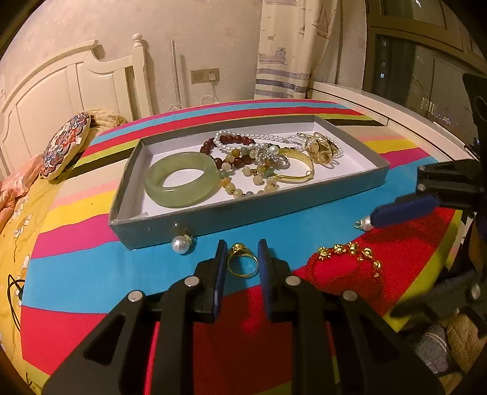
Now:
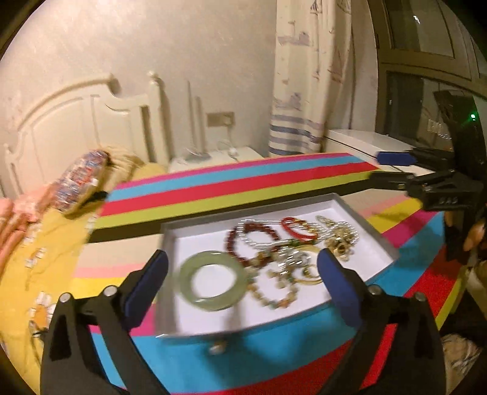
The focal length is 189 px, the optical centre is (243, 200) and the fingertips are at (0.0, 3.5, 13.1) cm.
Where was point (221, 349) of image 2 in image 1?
[185, 246]
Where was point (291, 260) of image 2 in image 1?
[269, 155]
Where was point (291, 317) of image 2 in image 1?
[269, 199]
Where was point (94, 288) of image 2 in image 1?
[66, 212]
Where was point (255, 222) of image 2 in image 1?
[232, 134]
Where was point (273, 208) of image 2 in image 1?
[251, 123]
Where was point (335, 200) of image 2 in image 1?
[317, 122]
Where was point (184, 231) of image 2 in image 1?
[160, 146]
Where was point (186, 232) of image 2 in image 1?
[162, 147]
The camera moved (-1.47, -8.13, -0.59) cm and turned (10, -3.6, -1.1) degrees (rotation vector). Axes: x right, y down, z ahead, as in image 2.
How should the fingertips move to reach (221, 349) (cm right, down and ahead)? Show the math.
Match in image 1: (185, 246)
Lens distortion: too large to triangulate
Estimated depth ≈ 12.9 cm
Right of the camera ≈ -2.0 cm
Down from the camera ≈ 13.4 cm
From the fingertips = (right, down, depth) − fingertips = (-2.0, 13.4, 12.9) − (0.0, 3.5, 13.1) = (-2.0, 9.9, -0.2) cm
Between the fingers? no
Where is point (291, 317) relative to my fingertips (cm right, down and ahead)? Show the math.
Match in image 1: (269, 199)
Lens distortion: too large to triangulate
Estimated depth ≈ 14.1 cm
Right of the camera ≈ 4.3 cm
Down from the camera ≈ 10.5 cm
From the fingertips = (right, down, depth) − fingertips = (4.3, 10.5, 14.1) − (0.0, 3.5, 13.1) = (4.3, 7.0, 1.0) cm
Between the fingers? no
